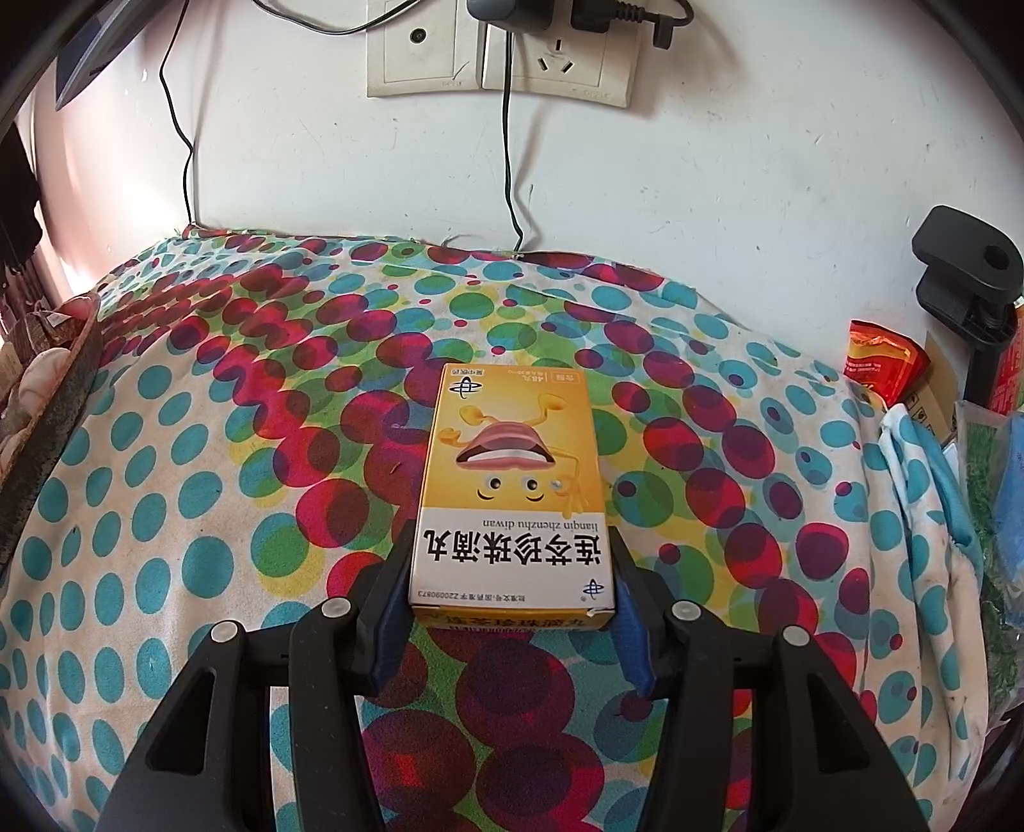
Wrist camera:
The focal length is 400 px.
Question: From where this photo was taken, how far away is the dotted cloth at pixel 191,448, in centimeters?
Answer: Roughly 14.7 centimeters.

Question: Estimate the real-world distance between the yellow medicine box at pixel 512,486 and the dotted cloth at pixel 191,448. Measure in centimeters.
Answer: Roughly 16.1 centimeters.

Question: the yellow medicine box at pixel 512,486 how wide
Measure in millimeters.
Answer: Roughly 51 millimeters.

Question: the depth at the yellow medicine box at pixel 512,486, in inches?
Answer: Roughly 4.3 inches.

